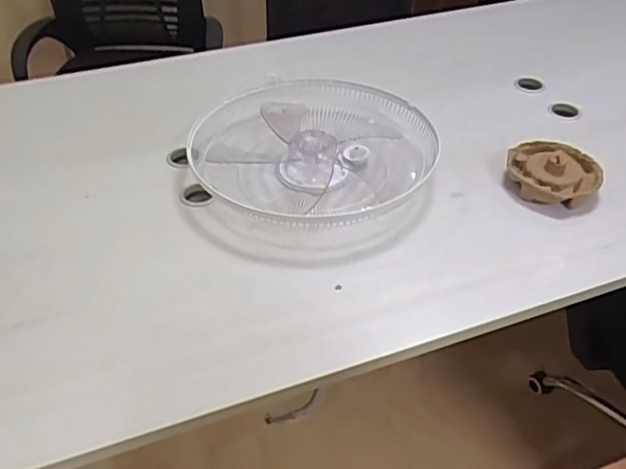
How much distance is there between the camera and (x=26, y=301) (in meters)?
0.84

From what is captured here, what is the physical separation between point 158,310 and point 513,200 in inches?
24.45

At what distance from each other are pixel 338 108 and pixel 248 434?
0.77 meters

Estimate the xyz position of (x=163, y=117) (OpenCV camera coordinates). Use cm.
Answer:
(-30.6, -24.0, 122.5)

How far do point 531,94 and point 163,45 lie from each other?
1.04 m

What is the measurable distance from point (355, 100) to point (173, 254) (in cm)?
47.9

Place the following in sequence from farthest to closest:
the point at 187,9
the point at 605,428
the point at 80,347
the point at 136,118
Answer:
1. the point at 187,9
2. the point at 605,428
3. the point at 136,118
4. the point at 80,347

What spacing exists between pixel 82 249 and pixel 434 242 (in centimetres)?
55.9

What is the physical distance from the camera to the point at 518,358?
5.194 feet

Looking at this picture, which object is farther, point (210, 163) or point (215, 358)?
point (210, 163)

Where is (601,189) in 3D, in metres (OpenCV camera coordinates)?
(0.488, -0.076, 1.009)

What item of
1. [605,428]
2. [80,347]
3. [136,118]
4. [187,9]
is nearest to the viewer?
[80,347]

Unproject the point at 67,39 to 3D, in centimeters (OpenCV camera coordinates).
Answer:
(-72.7, -57.8, 176.9)

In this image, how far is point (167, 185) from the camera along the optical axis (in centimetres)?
103.8

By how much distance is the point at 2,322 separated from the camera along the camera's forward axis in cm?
81.1

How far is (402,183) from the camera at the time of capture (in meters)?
1.01

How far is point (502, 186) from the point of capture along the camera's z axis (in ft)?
3.52

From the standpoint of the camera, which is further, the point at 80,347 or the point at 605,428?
the point at 605,428

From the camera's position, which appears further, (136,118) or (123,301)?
(136,118)

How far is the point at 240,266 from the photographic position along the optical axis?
36.55 inches

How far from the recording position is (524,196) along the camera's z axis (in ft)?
3.41

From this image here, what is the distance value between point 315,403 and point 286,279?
0.62 meters

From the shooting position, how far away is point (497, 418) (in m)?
1.51
